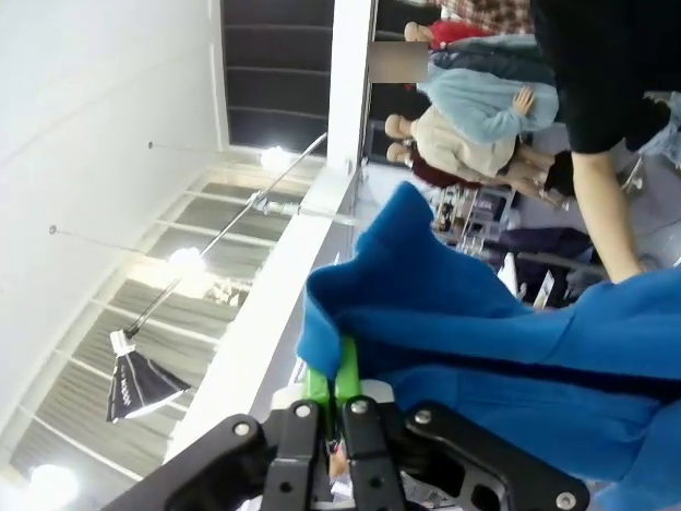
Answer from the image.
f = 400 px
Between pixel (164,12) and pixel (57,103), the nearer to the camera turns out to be pixel (57,103).
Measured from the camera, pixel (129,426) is 3.50 metres away.
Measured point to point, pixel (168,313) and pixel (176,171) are 2.50 metres apart.
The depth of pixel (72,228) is 3.96 metres.
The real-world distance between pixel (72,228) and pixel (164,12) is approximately 3.20 metres.
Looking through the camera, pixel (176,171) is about 5.96 metres away.
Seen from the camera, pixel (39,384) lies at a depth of 3.48 metres.
